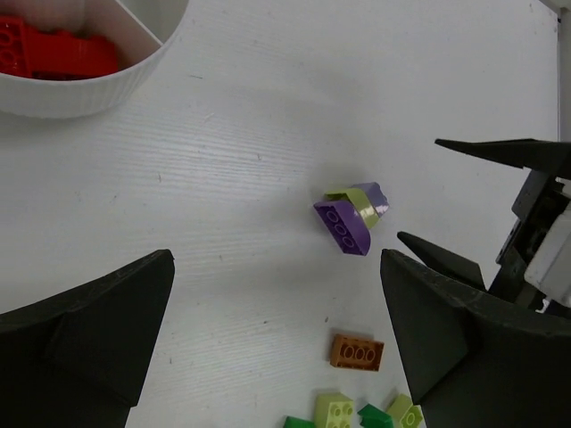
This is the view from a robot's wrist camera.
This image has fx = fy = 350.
(1) In this picture, how far from the camera is point <381, 343>, in cm? Roughly is fine. Digits only.
Solution: 38
(2) In this picture, how far from the camera is point <254, 40>, in cm? Roughly is fine. Digits only.
Solution: 31
(3) In this picture, how far from the camera is point <328, 201>, in cm? Roughly is fine. Digits only.
Solution: 33
(4) In this picture, how far from the camera is point <70, 58>, in cm? Roughly is fine. Digits only.
Solution: 18
